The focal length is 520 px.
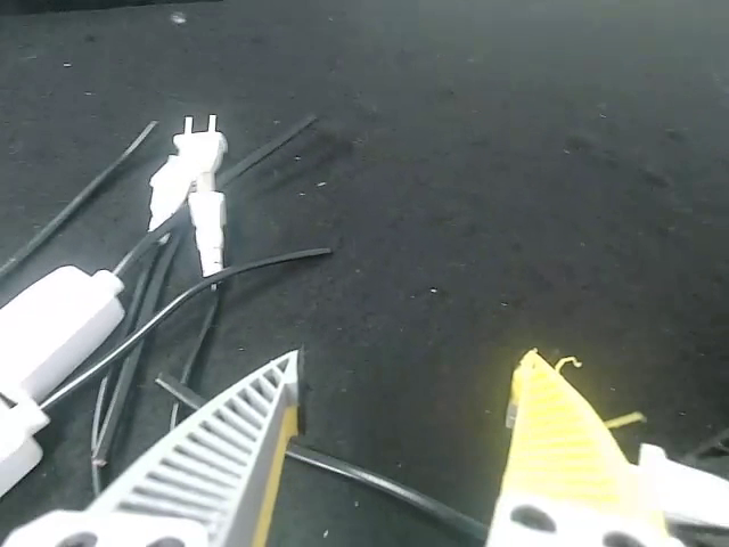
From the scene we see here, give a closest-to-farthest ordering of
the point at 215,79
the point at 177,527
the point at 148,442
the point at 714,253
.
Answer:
the point at 177,527 → the point at 148,442 → the point at 714,253 → the point at 215,79

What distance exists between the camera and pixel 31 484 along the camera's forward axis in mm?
174

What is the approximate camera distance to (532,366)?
111mm

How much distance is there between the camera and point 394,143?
29.0 centimetres

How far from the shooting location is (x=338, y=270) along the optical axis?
0.768ft

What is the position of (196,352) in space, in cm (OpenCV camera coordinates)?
(-6.1, 3.4, 20.5)

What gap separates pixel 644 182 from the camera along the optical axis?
0.923 ft

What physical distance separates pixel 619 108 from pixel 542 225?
0.393 feet

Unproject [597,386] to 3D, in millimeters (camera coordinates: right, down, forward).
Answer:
(97, 47, 206)

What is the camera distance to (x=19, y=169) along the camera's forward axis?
10.42 inches

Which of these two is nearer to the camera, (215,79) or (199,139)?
(199,139)

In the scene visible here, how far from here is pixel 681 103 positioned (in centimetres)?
32.6

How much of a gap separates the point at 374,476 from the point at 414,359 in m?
0.049

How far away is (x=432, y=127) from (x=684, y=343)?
0.550 ft

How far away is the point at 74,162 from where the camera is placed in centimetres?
26.9

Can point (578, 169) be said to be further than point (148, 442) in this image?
Yes

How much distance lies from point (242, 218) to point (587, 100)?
0.741 ft
